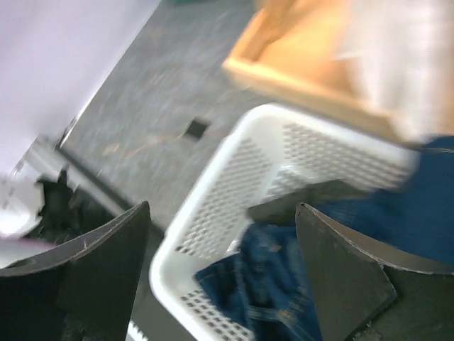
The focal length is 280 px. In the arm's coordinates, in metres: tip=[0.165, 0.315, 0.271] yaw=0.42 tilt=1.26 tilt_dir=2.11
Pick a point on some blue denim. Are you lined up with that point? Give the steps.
Blue denim: at (257, 285)
Going straight down, the gripper lands at: (283, 245)
Gap right in the image ≈ -0.036 m
Gap up in the image ≈ -0.042 m
Image right, in the arm's axes = (cos(yaw), sin(yaw)) = (cos(0.42), sin(0.42)) = (0.913, 0.408)
Image up, in the arm's axes = (-sin(yaw), cos(yaw)) = (-0.408, 0.913)
Move = gap right · image right + gap up · image up = -0.036 · (0.913, 0.408) + (-0.042) · (-0.408, 0.913) = (-0.016, -0.053) m
Goal = tip + move = (0.165, 0.315) + (-0.016, -0.053) = (0.149, 0.262) m
Distance to move = √((-0.016)² + (-0.053)²) = 0.055 m
Lined up (within 0.02 m)? 0.055 ≥ 0.02, so no
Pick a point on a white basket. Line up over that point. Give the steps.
White basket: at (278, 145)
Going straight down, the gripper lands at: (283, 245)
Gap right in the image ≈ -0.003 m
Gap up in the image ≈ 0.145 m
Image right, in the arm's axes = (cos(yaw), sin(yaw)) = (cos(0.42), sin(0.42)) = (0.913, 0.408)
Image up, in the arm's axes = (-sin(yaw), cos(yaw)) = (-0.408, 0.913)
Move = gap right · image right + gap up · image up = -0.003 · (0.913, 0.408) + 0.145 · (-0.408, 0.913) = (-0.062, 0.131) m
Goal = tip + move = (0.165, 0.315) + (-0.062, 0.131) = (0.103, 0.446) m
Distance to move = √((-0.062)² + 0.131²) = 0.145 m
Already lined up (within 0.02 m)? 0.145 ≥ 0.02, so no
